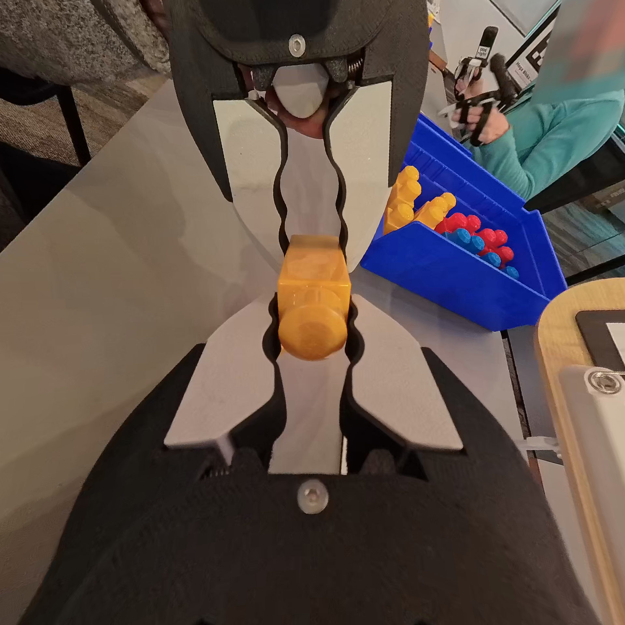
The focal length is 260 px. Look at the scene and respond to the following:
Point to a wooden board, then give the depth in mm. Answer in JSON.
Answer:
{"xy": [568, 324], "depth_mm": 162}

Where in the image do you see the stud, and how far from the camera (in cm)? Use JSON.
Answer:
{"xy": [311, 335], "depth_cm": 9.9}

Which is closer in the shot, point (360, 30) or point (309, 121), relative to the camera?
point (360, 30)

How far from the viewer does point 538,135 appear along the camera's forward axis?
863 mm

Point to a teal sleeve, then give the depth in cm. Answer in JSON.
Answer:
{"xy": [541, 135], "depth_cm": 86.3}

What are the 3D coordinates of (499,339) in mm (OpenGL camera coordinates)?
(306, -43, -428)

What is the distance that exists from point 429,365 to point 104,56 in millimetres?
293

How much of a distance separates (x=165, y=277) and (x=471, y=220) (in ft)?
1.445

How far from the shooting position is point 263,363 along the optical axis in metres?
0.086

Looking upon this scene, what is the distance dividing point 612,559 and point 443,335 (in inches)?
10.86

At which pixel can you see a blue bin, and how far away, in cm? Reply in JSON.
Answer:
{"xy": [450, 284], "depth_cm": 33.5}

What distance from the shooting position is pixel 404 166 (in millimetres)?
410

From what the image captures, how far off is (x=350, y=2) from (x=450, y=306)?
1.200 feet

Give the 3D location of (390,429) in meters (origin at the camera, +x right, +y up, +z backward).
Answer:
(0.020, -0.030, -0.066)

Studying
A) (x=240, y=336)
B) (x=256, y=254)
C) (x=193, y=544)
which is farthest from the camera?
(x=256, y=254)

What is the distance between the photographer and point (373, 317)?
0.357 feet

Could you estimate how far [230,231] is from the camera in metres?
0.278

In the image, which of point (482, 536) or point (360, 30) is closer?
point (482, 536)

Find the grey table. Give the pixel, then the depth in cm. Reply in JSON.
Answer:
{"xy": [101, 270], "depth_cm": 21.0}

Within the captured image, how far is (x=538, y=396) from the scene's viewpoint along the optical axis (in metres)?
0.413

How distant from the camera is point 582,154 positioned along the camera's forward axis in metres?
0.786

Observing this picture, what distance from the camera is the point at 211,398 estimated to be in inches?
2.89
